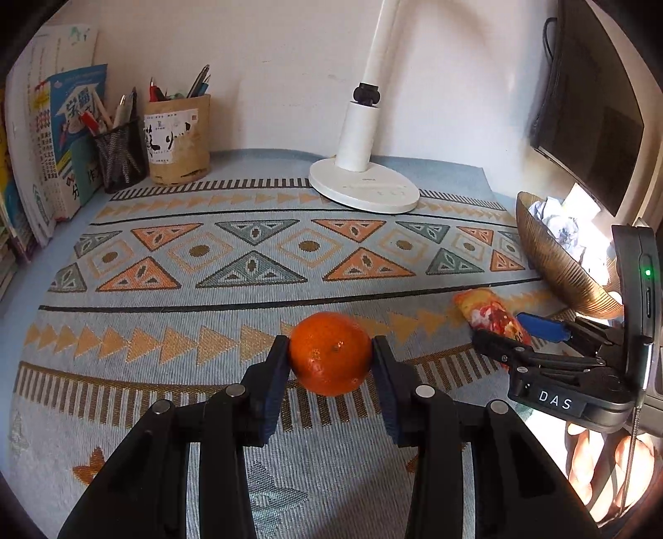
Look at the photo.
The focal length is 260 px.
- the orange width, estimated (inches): 1.4
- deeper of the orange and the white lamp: white lamp
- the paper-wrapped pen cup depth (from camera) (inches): 9.7
